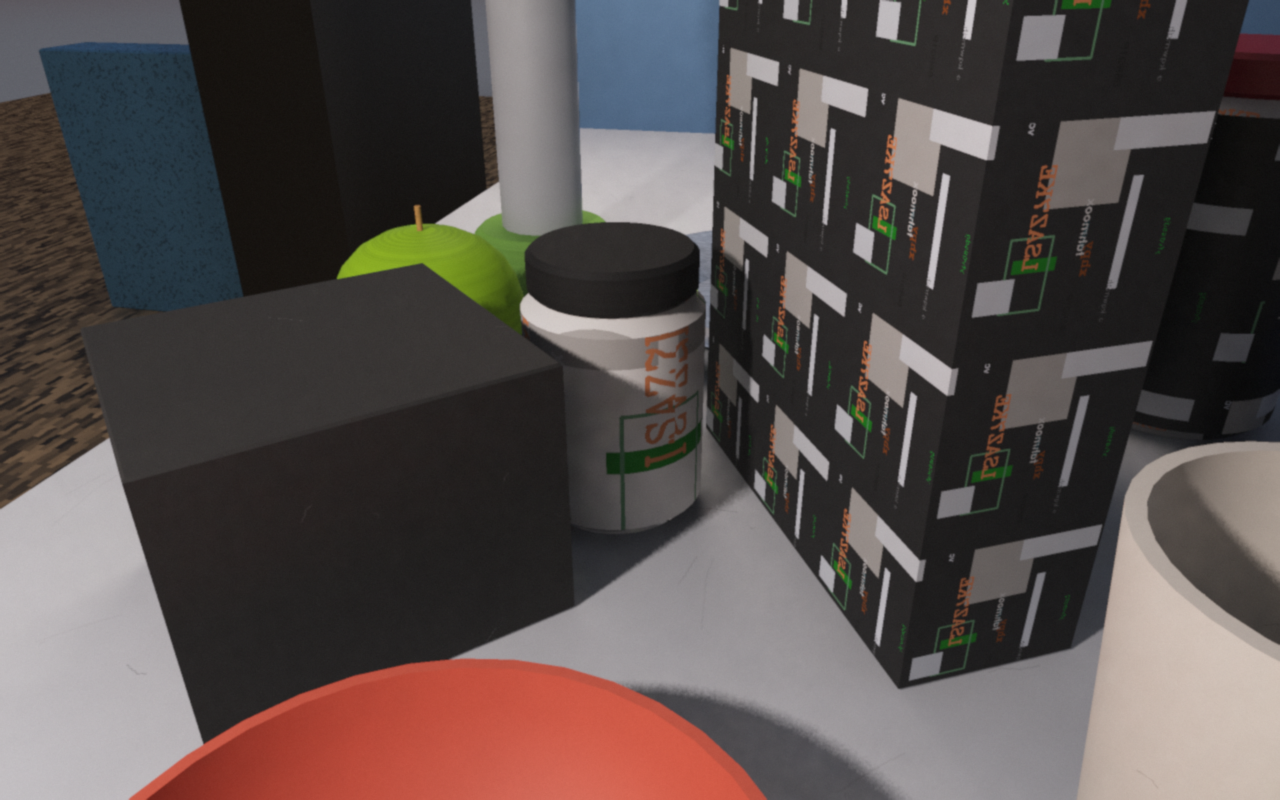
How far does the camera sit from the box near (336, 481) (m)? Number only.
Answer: 0.222
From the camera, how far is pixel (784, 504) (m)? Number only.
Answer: 0.313
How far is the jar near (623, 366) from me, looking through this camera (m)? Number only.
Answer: 0.283
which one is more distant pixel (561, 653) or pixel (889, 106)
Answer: pixel (561, 653)
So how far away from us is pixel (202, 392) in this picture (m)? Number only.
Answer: 0.231
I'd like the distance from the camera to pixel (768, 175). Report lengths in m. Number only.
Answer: 0.290
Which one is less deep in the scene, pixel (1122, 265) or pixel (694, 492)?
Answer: pixel (1122, 265)
